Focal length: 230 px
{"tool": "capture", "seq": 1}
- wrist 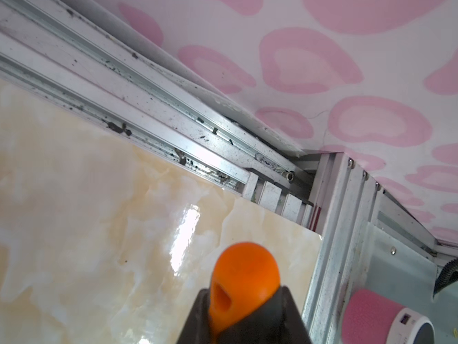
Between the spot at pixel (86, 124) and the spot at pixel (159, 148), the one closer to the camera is the spot at pixel (86, 124).
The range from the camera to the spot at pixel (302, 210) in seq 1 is 0.23 metres.
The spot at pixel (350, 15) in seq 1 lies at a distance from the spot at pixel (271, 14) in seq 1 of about 0.04 metres.
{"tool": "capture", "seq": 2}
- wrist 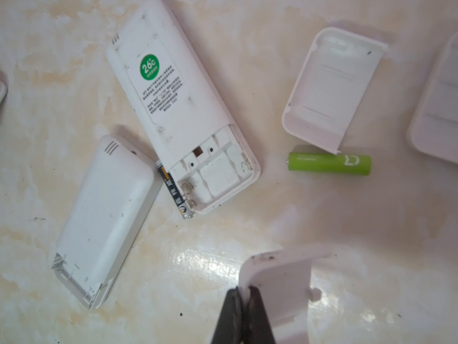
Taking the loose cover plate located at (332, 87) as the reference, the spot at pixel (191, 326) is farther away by 0.05 metres.
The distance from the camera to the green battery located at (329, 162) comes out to 0.12 metres.
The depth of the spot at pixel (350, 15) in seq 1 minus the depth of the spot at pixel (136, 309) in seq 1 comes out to -0.03 metres.
